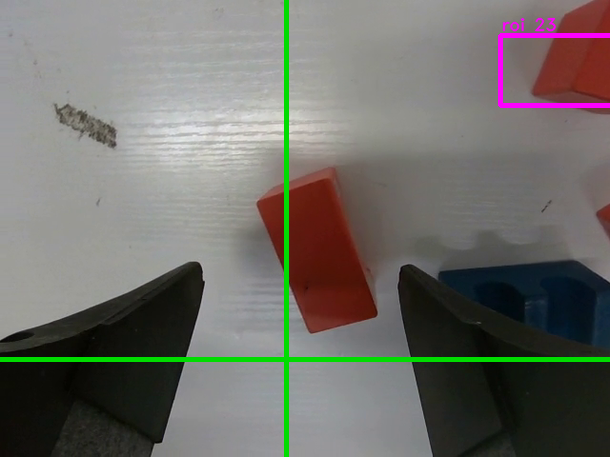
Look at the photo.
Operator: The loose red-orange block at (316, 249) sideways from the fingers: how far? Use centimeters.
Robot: Right: 0.7 cm
